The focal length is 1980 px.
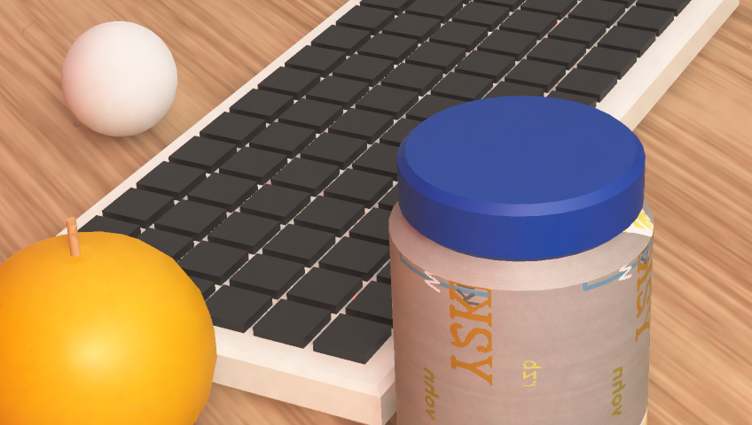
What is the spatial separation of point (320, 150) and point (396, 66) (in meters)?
0.07

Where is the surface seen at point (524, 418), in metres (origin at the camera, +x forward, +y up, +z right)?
(0.466, -0.049, 0.035)

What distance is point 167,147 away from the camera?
0.65 m

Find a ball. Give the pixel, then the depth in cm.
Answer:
[119, 79], 66.3 cm

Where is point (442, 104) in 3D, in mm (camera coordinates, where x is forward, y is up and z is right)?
(663, 36, 22)

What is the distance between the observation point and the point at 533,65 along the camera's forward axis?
686mm

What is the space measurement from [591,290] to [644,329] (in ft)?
0.10

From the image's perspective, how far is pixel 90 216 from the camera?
61.2 centimetres

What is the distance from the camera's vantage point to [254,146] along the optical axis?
0.64 meters

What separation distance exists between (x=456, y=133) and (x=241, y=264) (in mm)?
128

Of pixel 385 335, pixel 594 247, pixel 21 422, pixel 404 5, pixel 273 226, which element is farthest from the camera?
pixel 404 5

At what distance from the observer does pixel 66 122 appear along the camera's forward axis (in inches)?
27.54

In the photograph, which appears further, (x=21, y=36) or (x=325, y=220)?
(x=21, y=36)

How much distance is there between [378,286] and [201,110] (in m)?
0.16

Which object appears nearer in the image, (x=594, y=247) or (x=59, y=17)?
(x=594, y=247)

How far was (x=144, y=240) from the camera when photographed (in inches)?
23.30

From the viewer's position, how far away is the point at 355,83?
67.9 cm

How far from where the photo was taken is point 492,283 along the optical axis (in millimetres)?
449
